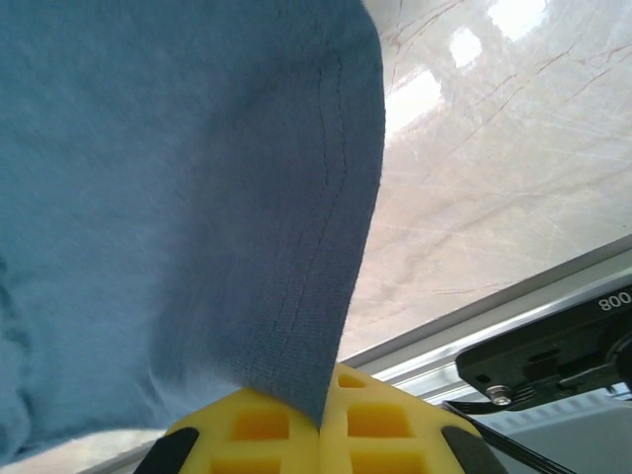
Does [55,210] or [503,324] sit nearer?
[55,210]

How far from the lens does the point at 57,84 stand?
0.387 feet

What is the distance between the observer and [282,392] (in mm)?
74

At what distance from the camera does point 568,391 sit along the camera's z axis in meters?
0.228

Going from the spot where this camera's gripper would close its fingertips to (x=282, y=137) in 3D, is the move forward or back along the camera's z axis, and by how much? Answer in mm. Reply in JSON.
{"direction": "forward", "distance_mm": 23}

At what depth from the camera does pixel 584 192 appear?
0.141m

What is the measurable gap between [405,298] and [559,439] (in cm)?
21.1

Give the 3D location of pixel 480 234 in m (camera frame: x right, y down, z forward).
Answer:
(0.069, -0.002, 0.157)

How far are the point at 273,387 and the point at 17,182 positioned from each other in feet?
0.435

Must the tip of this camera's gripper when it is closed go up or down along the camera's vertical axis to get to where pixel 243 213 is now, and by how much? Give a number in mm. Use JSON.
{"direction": "up", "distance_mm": 44}

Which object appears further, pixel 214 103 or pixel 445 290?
pixel 445 290

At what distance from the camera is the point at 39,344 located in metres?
0.217

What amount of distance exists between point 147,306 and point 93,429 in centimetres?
16.2

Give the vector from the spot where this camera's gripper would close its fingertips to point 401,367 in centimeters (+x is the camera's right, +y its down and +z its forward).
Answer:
(5.2, 4.2, 13.8)

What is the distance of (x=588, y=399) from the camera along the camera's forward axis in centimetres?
24.2

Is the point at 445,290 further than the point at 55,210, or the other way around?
the point at 445,290

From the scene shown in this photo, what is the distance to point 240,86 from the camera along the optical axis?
116 millimetres

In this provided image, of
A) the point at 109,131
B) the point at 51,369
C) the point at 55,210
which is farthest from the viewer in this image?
the point at 51,369

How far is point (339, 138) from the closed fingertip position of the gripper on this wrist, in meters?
0.064

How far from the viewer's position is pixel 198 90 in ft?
0.389

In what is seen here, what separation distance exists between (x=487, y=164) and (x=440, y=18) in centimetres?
5.2

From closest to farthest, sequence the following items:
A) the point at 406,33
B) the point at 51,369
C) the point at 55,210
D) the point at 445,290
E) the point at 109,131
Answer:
the point at 406,33, the point at 109,131, the point at 55,210, the point at 445,290, the point at 51,369

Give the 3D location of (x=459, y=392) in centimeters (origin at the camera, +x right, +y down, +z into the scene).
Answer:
(9.5, 9.8, 24.6)

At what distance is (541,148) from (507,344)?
0.114 metres

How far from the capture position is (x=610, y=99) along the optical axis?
0.118 metres

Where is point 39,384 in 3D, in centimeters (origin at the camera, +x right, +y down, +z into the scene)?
(-17.6, 9.5, 24.8)

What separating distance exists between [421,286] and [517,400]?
0.125m
